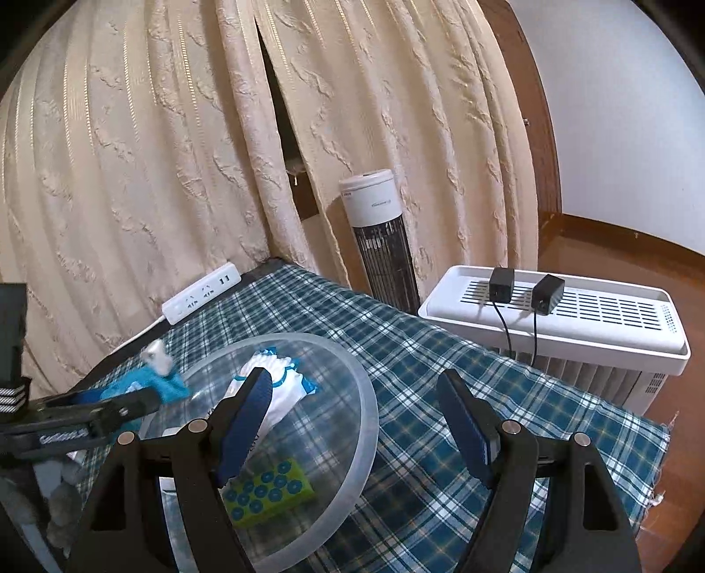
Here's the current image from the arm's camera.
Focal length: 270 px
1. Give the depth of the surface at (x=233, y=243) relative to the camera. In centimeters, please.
It's about 53.6 centimeters away.
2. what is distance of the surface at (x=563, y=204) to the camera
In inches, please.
Around 64.7 inches.
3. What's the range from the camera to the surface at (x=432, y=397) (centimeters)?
I'd say 18.3 centimeters.
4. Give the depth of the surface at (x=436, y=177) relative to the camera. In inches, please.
Roughly 27.3 inches from the viewpoint.
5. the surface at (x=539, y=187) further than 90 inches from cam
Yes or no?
no
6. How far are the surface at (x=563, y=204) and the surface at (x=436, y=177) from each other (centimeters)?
Roughly 183.4 centimeters.
